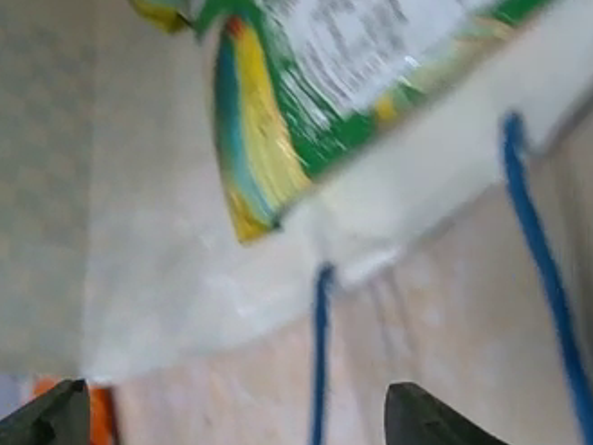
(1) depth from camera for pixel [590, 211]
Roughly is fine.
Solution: about 6 inches
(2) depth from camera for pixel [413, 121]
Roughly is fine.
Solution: about 8 inches
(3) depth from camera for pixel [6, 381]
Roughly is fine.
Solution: about 31 inches
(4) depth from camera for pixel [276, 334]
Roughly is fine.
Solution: about 10 inches
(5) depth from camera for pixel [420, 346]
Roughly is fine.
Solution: about 8 inches
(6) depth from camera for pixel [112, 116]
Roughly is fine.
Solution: about 12 inches
